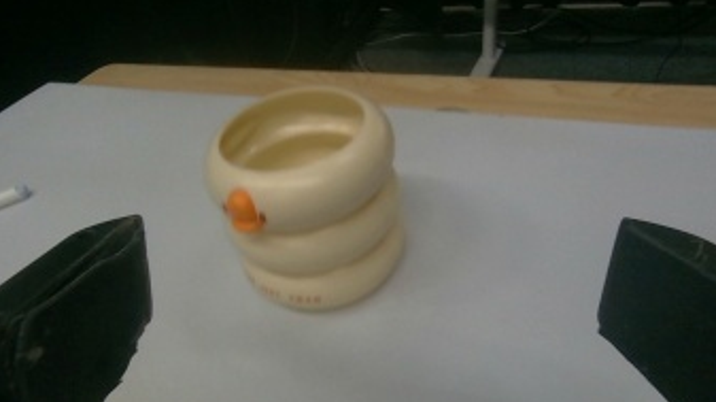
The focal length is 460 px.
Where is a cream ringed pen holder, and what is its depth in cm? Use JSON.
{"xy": [302, 183], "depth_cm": 21.2}
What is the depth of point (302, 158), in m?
0.271
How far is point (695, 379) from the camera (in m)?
0.071
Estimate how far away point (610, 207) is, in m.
0.289
